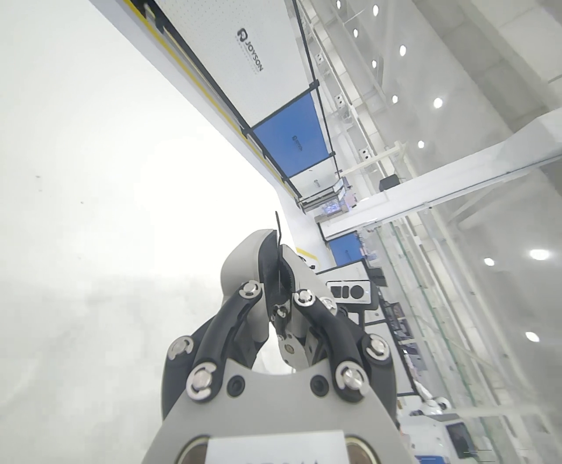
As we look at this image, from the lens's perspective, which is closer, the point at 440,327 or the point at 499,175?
the point at 499,175

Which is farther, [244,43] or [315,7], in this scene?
[315,7]

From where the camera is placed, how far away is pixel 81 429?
4.89 inches

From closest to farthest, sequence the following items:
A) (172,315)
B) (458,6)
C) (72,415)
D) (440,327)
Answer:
(72,415) < (172,315) < (458,6) < (440,327)

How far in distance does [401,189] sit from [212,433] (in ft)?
11.119

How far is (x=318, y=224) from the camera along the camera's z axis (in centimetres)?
365.4

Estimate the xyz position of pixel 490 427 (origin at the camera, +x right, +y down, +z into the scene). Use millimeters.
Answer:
(3714, 3306, 3351)

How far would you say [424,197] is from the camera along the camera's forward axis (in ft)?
8.590

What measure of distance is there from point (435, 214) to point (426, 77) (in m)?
2.216

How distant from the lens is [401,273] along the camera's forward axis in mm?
4186

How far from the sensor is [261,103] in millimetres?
1674

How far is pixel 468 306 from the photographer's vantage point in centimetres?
358.6

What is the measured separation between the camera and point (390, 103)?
151.85 inches

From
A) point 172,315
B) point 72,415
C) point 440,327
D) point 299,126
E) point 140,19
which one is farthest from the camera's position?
point 440,327

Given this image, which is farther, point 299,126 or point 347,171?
point 347,171

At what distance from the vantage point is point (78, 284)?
14.6 cm

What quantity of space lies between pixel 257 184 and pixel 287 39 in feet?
4.617

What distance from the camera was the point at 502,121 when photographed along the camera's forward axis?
7.779 ft

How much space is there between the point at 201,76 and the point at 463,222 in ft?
14.687

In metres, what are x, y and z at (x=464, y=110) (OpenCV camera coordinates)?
(2.619, -1.742, 2.707)

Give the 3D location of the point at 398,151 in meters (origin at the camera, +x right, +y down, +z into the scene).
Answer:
(2.390, -1.625, 3.772)

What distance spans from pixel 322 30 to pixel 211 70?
4379 millimetres

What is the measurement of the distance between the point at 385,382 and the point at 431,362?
553.9 centimetres
